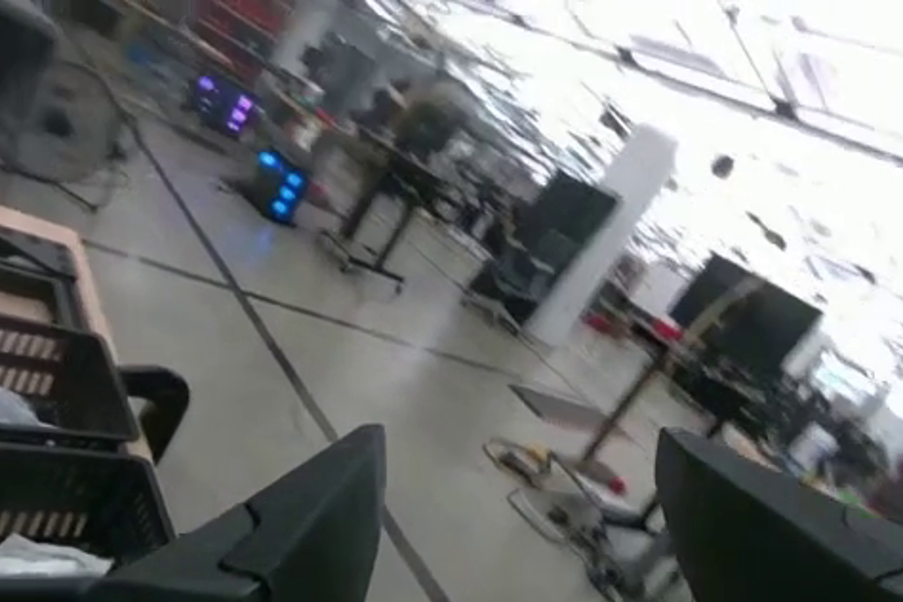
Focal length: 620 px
the basket at (40, 361) left-right relation to gripper	Left
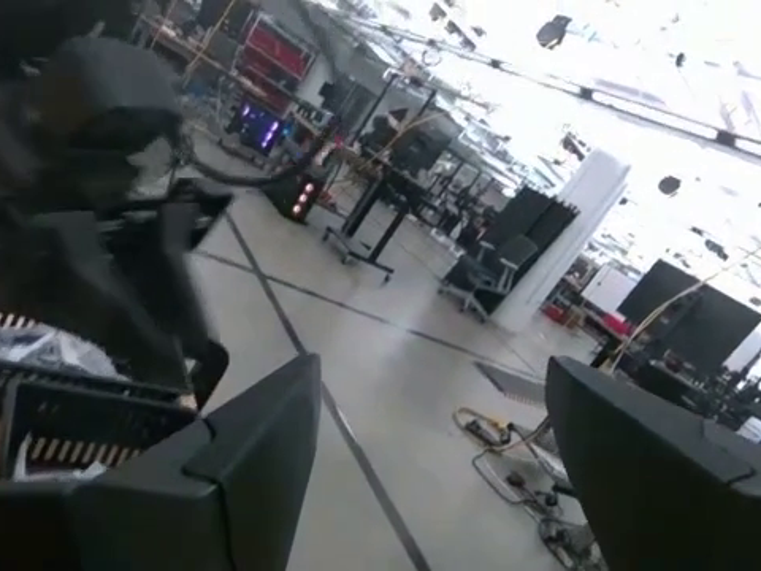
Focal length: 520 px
the basket at (87, 427) left-right relation to gripper	Left
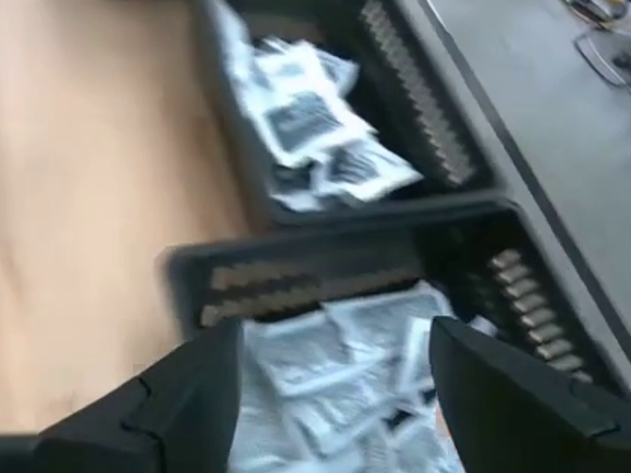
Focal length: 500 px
the white packet at (373, 318) left-right relation to gripper	Right
